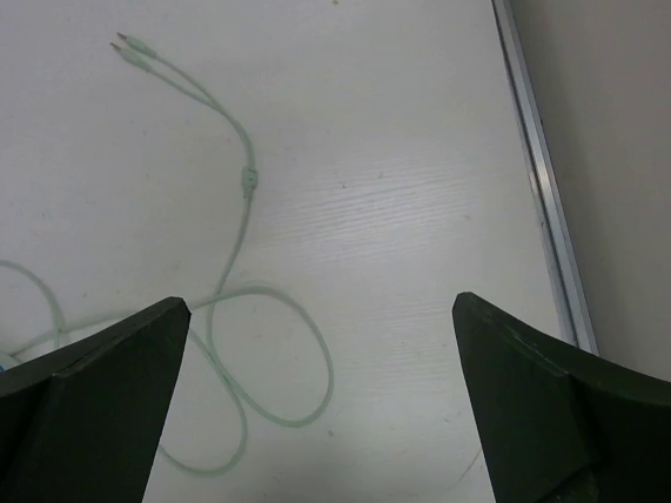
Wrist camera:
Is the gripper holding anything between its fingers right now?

No, nothing's gripped.

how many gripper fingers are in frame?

Two.

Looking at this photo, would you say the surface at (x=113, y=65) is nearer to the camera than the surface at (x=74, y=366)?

no

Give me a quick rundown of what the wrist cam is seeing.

A pale green cable lies loosely looped on a whitish, slightly marked surface, with its split end at the upper left. A metal strip runs down the right side next to a plain beige-grey area. Two dark gripper fingers come in from the bottom corners.

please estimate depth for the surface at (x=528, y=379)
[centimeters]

Maybe 9.2 cm.

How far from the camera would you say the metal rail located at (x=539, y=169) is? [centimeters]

About 45.4 cm.

